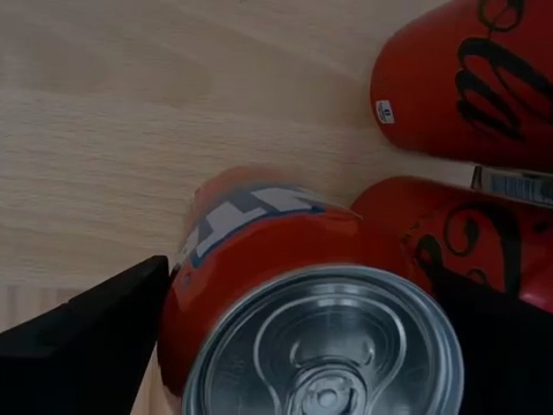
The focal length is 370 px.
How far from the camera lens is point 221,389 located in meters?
0.07

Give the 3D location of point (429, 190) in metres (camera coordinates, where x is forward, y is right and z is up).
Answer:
(0.153, 0.061, 0.007)

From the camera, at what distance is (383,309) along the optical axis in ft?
0.24

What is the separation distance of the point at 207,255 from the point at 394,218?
0.312 ft

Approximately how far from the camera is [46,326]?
0.200ft

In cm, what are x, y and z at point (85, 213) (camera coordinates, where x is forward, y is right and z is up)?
(17.2, -9.1, -0.3)

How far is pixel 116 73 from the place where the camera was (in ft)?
0.54

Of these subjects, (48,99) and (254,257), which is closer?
(254,257)

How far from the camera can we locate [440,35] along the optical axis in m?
0.13

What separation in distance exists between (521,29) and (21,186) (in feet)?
0.64

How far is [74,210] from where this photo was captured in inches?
6.71

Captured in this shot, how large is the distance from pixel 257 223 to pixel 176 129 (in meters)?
0.11

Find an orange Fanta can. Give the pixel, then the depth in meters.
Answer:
[264, 249], 0.075 meters

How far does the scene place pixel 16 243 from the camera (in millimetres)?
168

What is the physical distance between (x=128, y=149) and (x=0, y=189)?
61 mm

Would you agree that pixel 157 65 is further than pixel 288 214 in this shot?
Yes

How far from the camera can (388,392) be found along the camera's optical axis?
0.258ft
